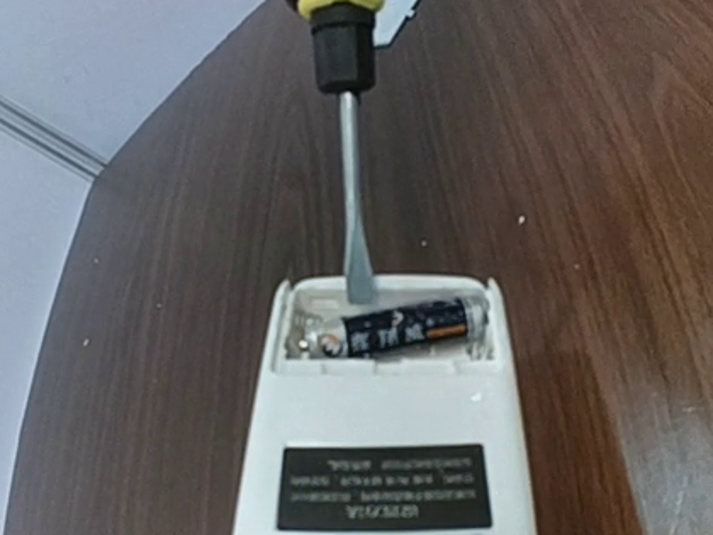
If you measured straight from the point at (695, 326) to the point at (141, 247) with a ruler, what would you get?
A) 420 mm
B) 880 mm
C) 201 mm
A) 420 mm
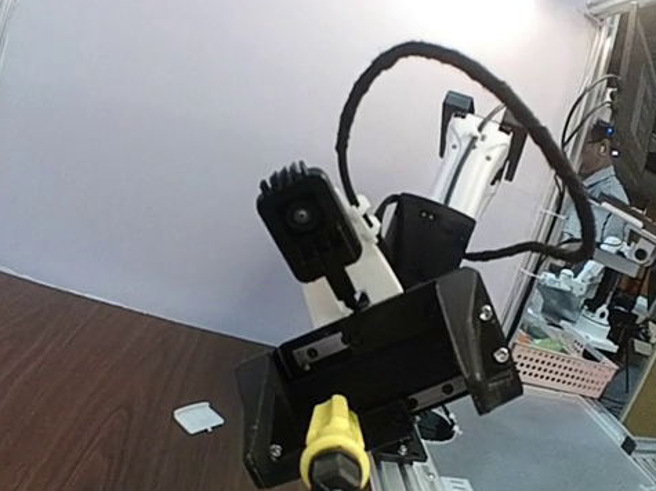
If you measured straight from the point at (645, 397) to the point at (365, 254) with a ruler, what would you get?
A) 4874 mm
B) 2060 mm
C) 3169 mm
C) 3169 mm
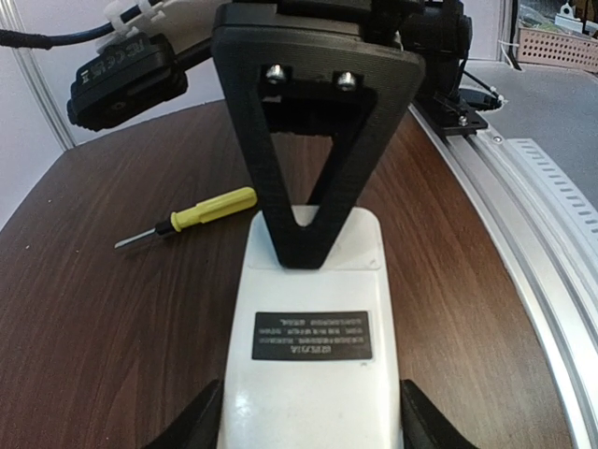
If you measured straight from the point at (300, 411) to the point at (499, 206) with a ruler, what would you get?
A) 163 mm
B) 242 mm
B) 242 mm
